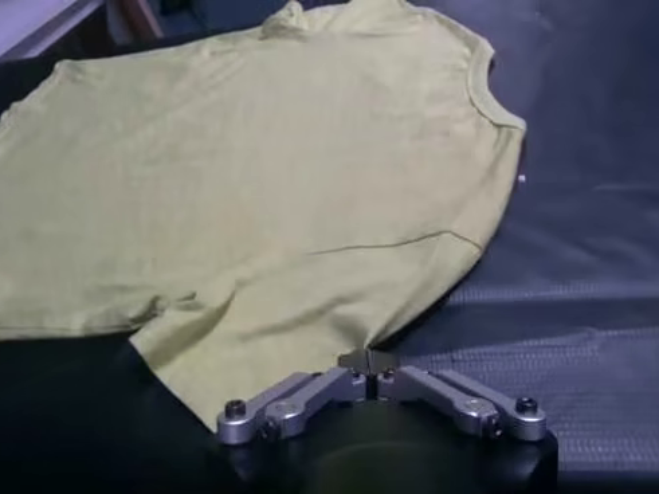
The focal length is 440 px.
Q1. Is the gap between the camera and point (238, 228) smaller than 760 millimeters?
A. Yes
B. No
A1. A. Yes

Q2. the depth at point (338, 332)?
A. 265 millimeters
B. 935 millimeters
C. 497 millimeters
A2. A. 265 millimeters

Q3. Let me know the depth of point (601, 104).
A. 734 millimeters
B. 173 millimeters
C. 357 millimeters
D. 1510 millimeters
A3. C. 357 millimeters

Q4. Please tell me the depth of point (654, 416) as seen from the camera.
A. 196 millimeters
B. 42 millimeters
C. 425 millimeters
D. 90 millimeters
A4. A. 196 millimeters

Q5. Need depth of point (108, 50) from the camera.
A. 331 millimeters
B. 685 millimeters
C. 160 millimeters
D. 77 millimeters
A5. B. 685 millimeters

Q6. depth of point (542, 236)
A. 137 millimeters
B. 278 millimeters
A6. B. 278 millimeters

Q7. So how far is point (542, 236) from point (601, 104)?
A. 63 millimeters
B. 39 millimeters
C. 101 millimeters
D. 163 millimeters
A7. D. 163 millimeters

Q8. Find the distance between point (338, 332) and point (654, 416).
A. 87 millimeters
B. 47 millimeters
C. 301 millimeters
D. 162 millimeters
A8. D. 162 millimeters

